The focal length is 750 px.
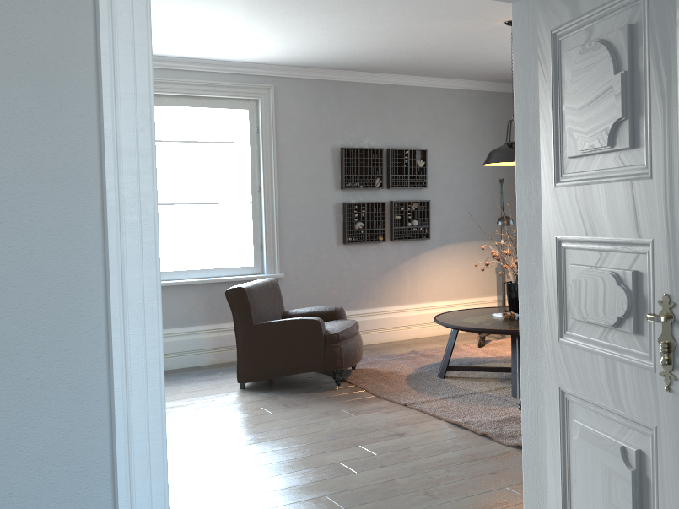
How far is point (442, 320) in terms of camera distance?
5.71m

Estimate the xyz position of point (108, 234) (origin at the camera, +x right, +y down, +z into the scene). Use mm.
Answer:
(-561, -50, 1829)

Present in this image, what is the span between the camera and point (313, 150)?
7281 millimetres

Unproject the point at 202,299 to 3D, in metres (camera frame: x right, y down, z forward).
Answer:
(-1.24, 0.40, 6.81)

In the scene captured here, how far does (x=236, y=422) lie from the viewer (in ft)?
15.9

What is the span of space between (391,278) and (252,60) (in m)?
2.60

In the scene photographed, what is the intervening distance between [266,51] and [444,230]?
2.80 m

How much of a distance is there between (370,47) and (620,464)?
4.84 m

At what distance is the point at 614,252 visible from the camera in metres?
2.21

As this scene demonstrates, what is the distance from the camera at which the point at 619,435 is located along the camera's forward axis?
87.6 inches

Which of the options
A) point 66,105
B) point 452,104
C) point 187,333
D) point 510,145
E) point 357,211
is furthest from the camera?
point 452,104

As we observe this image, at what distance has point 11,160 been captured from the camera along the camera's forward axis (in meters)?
1.76

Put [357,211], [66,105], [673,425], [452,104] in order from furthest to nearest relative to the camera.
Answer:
[452,104] → [357,211] → [673,425] → [66,105]

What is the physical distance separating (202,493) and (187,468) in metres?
0.39

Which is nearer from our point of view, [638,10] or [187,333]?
[638,10]

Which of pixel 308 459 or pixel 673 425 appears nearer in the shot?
pixel 673 425

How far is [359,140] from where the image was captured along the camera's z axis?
752 cm

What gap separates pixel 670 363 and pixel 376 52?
5085 millimetres

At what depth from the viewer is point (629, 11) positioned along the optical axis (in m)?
2.07

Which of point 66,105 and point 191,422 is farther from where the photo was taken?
point 191,422

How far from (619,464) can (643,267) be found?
0.59 metres

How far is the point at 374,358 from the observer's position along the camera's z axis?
664 centimetres

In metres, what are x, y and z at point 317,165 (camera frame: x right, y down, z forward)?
(-0.21, -0.87, 7.31)
